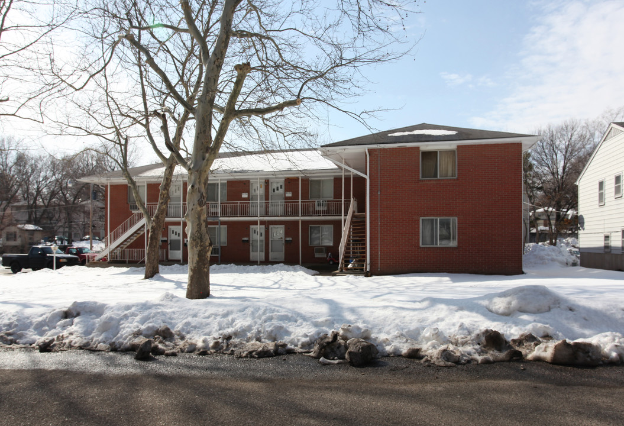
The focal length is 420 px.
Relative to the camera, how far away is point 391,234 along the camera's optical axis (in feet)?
52.2

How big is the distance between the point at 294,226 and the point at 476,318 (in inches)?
719

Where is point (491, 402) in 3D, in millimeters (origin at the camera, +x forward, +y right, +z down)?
(4051, 1717, 1804)

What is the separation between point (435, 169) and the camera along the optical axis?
52.2 ft

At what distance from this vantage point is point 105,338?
621 cm

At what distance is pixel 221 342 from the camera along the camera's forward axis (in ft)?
19.5

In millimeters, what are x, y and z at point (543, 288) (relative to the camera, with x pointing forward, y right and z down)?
(6633, 3625, 1179)

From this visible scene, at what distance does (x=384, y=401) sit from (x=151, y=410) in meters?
2.20

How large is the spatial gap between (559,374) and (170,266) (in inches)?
738

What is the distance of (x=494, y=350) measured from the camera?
5.37 meters

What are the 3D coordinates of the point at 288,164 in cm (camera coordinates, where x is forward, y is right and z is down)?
(2403, -134, -273)

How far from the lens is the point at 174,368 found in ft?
17.0

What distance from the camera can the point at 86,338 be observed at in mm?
6258

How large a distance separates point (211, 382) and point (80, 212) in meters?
68.7

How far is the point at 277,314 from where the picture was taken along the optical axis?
655 centimetres

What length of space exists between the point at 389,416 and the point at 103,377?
3322 millimetres

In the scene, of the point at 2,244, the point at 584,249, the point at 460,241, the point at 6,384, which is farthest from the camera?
the point at 2,244

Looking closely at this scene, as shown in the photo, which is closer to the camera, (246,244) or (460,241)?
(460,241)

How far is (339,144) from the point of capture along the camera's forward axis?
16.3 m

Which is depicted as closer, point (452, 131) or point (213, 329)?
point (213, 329)

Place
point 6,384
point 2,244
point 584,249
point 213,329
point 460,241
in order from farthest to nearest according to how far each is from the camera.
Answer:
point 2,244 → point 584,249 → point 460,241 → point 213,329 → point 6,384

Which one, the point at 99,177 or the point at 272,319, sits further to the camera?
the point at 99,177

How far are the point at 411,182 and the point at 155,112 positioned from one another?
9.20 metres
